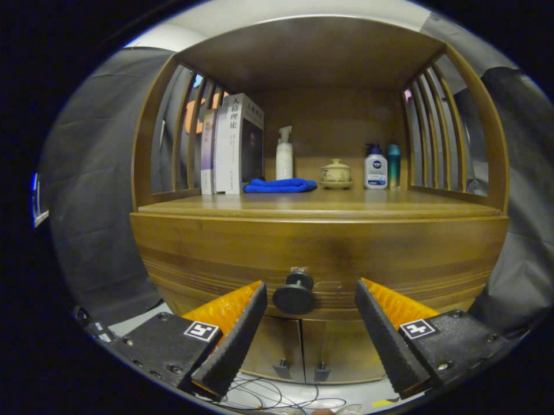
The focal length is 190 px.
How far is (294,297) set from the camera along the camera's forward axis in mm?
149

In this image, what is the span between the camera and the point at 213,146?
394mm

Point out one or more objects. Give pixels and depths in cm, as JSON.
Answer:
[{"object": "white pump bottle", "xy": [284, 154], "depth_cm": 47.4}, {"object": "countertop stand books", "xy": [234, 144], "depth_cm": 37.4}, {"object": "white lotion bottle", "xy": [375, 167], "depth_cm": 42.4}, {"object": "small lidded cup", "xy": [336, 173], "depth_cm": 41.5}, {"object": "round dark knob", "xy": [294, 295], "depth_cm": 14.8}, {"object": "folded blue cloth", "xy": [280, 185], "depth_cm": 38.5}]

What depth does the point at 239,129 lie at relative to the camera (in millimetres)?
367

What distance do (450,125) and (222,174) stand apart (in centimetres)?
49.2

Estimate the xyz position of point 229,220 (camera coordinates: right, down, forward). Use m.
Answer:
(-0.048, 0.015, 0.182)

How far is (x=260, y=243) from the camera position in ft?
0.581

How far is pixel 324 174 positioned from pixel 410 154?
0.265 meters

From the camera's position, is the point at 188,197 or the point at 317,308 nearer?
the point at 317,308

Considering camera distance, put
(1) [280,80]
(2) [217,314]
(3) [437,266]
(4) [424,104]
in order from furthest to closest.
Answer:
1. (1) [280,80]
2. (4) [424,104]
3. (3) [437,266]
4. (2) [217,314]

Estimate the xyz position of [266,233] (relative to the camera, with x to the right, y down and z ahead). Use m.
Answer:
(-0.010, 0.028, 0.174)

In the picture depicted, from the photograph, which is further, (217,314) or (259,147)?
(259,147)

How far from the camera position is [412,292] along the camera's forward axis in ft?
0.465

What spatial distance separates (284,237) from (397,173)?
43.5cm

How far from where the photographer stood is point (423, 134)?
298mm

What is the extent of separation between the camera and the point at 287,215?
0.172 metres

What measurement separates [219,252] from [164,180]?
1033 millimetres

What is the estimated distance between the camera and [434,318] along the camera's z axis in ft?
0.162
